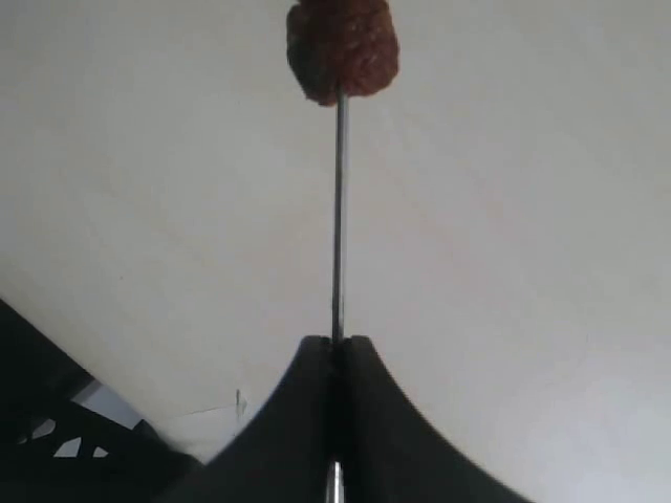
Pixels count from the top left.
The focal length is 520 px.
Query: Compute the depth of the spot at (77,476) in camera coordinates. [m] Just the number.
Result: 0.256
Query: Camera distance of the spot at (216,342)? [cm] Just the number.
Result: 25.8
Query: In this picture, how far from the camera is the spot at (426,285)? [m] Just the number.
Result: 0.267
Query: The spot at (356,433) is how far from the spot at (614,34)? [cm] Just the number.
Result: 26.7
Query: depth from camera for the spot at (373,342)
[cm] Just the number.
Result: 26.7
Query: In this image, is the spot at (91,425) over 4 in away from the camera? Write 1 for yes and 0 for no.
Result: 1
